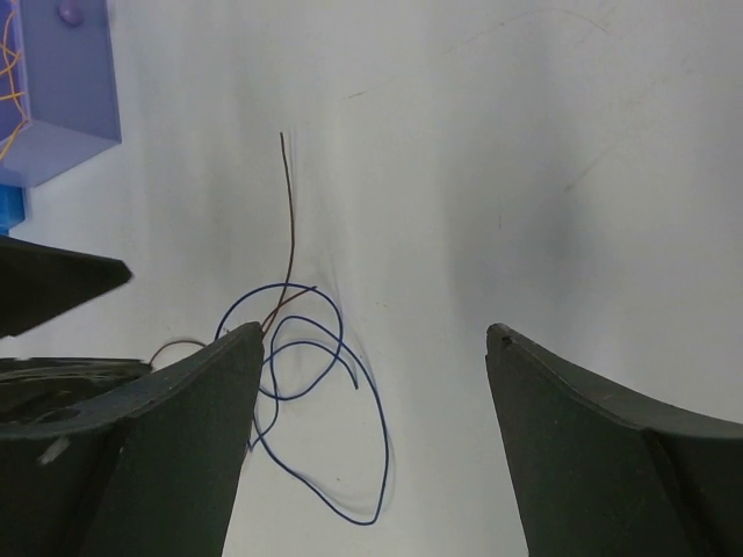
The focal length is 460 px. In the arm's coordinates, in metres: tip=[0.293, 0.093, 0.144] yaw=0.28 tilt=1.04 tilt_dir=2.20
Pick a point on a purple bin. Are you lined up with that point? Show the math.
Purple bin: at (64, 81)
Spot straight below the gripper: (487, 320)
Offset right in the image ≈ -0.347 m
Offset up in the image ≈ 0.203 m
Image right, in the arm's axes = (cos(yaw), sin(yaw)) = (cos(0.28), sin(0.28)) = (0.961, 0.276)
Image up, in the arm's axes = (-sin(yaw), cos(yaw)) = (-0.276, 0.961)
Move = offset right · image right + offset up · image up = -0.347 · (0.961, 0.276) + 0.203 · (-0.276, 0.961) = (-0.389, 0.099) m
Goal = tip + move = (0.293, 0.093) + (-0.389, 0.099) = (-0.096, 0.192) m
Distance to move = √((-0.389)² + 0.099²) = 0.401 m
Lined up (within 0.02 m)? 0.401 ≥ 0.02, so no
